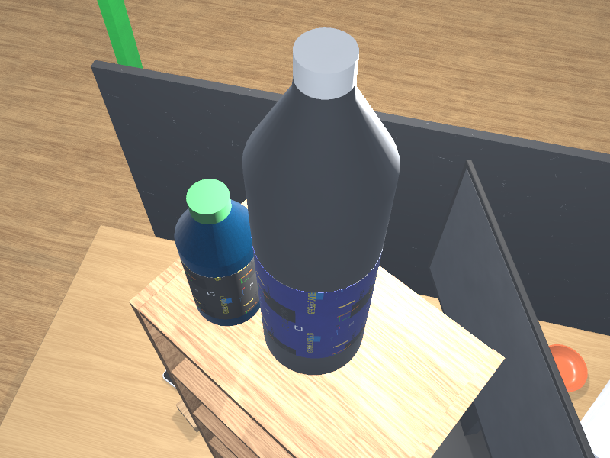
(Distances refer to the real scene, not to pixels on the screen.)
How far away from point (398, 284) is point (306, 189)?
0.28 m

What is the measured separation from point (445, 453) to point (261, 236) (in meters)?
0.91

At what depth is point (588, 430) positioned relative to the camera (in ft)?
3.39

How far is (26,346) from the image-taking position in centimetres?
201.5

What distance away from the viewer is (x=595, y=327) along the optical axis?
1.60 metres

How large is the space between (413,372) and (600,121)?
2397mm

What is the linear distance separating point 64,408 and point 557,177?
103.6 cm

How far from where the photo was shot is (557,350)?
1.22 meters

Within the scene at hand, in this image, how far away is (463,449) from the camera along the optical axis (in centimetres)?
112.3

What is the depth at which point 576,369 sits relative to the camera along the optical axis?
47.54 inches

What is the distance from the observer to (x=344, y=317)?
16.84 inches

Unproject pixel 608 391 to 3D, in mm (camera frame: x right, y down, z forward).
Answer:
(555, 298, 1126)

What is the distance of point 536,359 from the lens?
769 mm

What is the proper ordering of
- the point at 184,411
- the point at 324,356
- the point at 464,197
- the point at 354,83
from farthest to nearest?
1. the point at 184,411
2. the point at 464,197
3. the point at 324,356
4. the point at 354,83

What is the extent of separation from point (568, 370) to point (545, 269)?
0.29m

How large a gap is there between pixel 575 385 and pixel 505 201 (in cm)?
38.1

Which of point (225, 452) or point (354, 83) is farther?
point (225, 452)

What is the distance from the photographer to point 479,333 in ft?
3.12

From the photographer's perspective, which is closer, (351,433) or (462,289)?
(351,433)

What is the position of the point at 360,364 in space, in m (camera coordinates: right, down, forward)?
(0.047, 0.115, 0.521)

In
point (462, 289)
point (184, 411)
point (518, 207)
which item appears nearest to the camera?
point (462, 289)

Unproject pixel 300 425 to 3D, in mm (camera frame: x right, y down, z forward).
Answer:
(-4, 158, 494)

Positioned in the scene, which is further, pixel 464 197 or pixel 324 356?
pixel 464 197
